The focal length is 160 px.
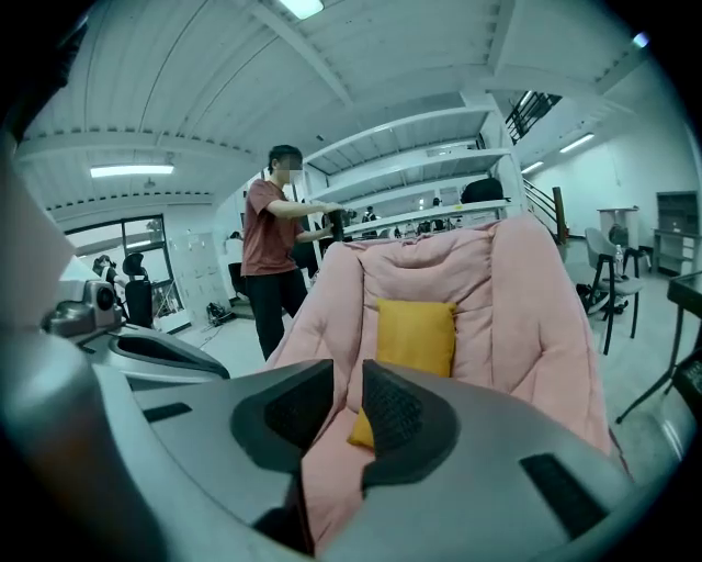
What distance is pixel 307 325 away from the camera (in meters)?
0.427

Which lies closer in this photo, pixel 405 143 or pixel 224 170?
pixel 405 143

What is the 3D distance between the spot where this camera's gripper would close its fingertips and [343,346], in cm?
35.5

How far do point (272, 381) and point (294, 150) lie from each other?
128.1 cm

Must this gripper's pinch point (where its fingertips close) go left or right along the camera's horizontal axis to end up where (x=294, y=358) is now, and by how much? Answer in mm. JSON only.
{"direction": "left", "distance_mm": 128}

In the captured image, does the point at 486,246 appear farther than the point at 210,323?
No

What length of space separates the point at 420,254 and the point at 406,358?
0.873 ft

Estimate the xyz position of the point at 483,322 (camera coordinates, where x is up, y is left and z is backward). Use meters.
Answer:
(-0.104, -0.313, -0.321)

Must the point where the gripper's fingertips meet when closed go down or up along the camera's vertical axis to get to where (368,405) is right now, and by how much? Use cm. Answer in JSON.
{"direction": "down", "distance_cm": 3.4}

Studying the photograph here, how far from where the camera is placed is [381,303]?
418 mm

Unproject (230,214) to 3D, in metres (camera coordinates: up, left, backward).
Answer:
(1.705, 3.207, -3.747)

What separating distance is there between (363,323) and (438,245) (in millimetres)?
305

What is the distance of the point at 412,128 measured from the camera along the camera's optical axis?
1.202 m

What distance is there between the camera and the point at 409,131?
4.053 ft

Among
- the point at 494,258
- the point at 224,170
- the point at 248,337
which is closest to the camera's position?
the point at 494,258

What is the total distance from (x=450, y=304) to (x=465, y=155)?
4.652 feet

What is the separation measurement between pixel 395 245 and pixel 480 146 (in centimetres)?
204.3

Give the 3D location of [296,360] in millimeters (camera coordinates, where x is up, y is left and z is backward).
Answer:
(-201, 129, -366)

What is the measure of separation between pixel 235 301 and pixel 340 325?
408.3 cm

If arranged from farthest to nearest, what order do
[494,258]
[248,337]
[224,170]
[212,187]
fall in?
[212,187]
[224,170]
[248,337]
[494,258]

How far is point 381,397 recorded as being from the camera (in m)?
0.086

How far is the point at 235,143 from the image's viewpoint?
6.265 ft

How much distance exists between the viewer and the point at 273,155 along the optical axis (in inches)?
35.35

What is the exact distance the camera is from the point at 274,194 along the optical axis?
90.8cm

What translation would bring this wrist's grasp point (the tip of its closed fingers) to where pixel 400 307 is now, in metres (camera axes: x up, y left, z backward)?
(-0.018, -0.128, -0.272)

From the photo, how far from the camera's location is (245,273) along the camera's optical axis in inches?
36.42

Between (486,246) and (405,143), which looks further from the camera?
(405,143)
